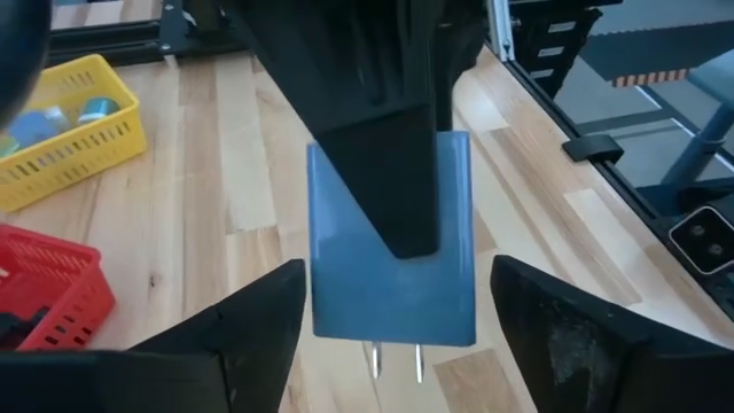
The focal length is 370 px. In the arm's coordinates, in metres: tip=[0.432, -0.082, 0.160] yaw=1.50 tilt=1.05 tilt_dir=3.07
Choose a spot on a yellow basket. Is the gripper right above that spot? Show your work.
Yellow basket: at (47, 166)
Going straight down, the gripper lands at: (403, 274)
Gap right in the picture ≈ -0.287 m
Gap up in the picture ≈ 0.177 m
Picture right, in the arm's axes = (cos(yaw), sin(yaw)) = (cos(1.50), sin(1.50)) = (0.071, 0.997)
Picture up, in the arm's axes = (-sin(yaw), cos(yaw)) = (-0.997, 0.071)
Move = gap right × picture right + gap up × picture up = -0.287 × (0.071, 0.997) + 0.177 × (-0.997, 0.071) = (-0.197, -0.274) m
New position = tip + move = (0.432, -0.082) + (-0.197, -0.274) = (0.235, -0.356) m
Distance to move = √((-0.197)² + (-0.274)²) = 0.337 m
Lined up (within 0.02 m)? 0.337 ≥ 0.02, so no
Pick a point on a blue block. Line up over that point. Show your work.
Blue block: at (388, 299)
Going straight down, the gripper lands at: (403, 274)
Gap right in the picture ≈ -0.005 m
Gap up in the picture ≈ -0.010 m
Picture right, in the arm's axes = (cos(yaw), sin(yaw)) = (cos(1.50), sin(1.50)) = (0.071, 0.997)
Picture up, in the arm's axes = (-sin(yaw), cos(yaw)) = (-0.997, 0.071)
Move = gap right × picture right + gap up × picture up = -0.005 × (0.071, 0.997) + (-0.010) × (-0.997, 0.071) = (0.010, -0.006) m
New position = tip + move = (0.432, -0.082) + (0.010, -0.006) = (0.442, -0.088) m
Distance to move = √(0.010² + (-0.006)²) = 0.012 m
Lined up before moving (within 0.02 m)? 0.012 < 0.02, so yes
